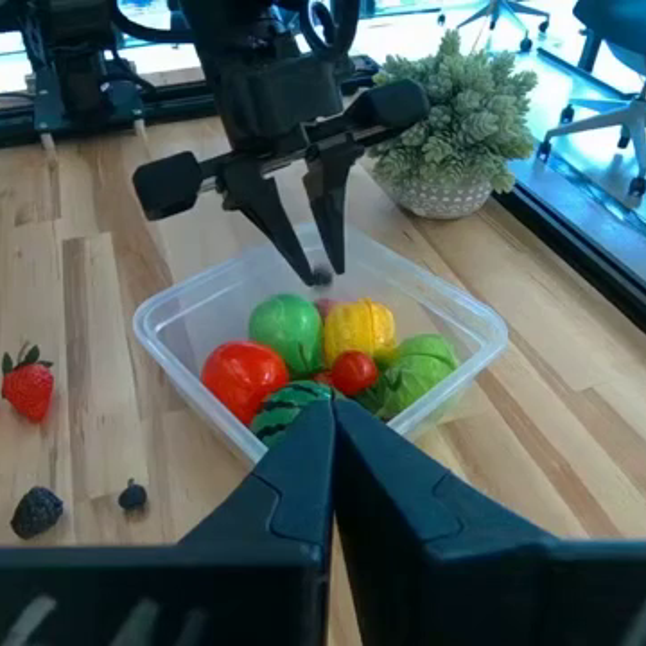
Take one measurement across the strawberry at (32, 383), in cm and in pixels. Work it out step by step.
Real span ≈ 3.0 cm
Endpoints: (4, 383), (52, 383)
Span in pixels = 52 - 4 = 48 px
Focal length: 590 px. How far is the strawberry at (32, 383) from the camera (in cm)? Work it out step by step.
Distance = focal length · real span / span in pixels = 590 · 3.0 / 48 = 36.9 cm
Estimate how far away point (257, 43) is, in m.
0.348
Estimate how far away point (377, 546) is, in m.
0.073
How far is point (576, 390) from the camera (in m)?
0.387
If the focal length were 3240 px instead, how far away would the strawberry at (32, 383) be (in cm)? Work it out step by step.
Distance = focal length · real span / span in pixels = 3240 · 3.0 / 48 = 202.5 cm
